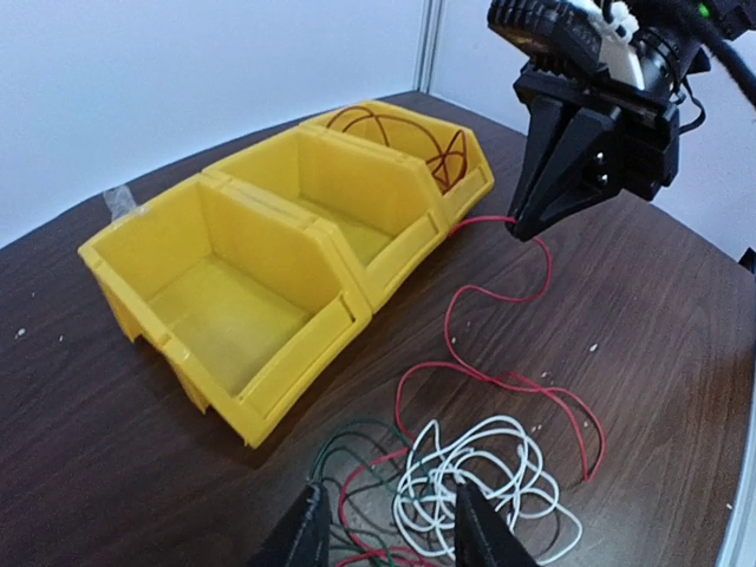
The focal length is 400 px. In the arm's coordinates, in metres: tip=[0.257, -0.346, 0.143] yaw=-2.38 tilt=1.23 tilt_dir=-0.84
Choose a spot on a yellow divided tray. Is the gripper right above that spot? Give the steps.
Yellow divided tray: at (253, 268)
Where the gripper would land: (367, 564)
Gap right in the picture ≈ -0.101 m
Gap up in the picture ≈ 0.203 m
Picture right, in the arm's axes = (cos(yaw), sin(yaw)) = (cos(-2.38), sin(-2.38)) = (-0.724, -0.690)
Picture up, in the arm's axes = (-sin(yaw), cos(yaw)) = (0.690, -0.724)
Move = gap right × picture right + gap up × picture up = -0.101 × (-0.724, -0.690) + 0.203 × (0.690, -0.724) = (0.213, -0.077) m
Goal = tip + move = (0.257, -0.346) + (0.213, -0.077) = (0.470, -0.423) m
Distance to move = √(0.213² + (-0.077)²) = 0.226 m
Lined up (within 0.02 m)? 0.226 ≥ 0.02, so no
